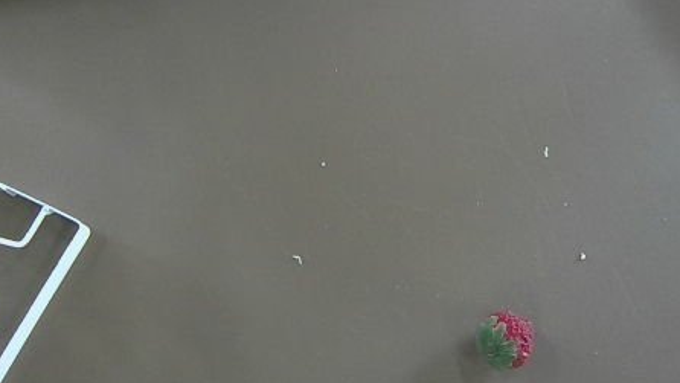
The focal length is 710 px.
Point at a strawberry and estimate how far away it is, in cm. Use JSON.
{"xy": [503, 339], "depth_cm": 39.7}
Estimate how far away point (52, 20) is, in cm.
48.3
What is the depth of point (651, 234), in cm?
45.3
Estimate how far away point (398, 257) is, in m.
0.440
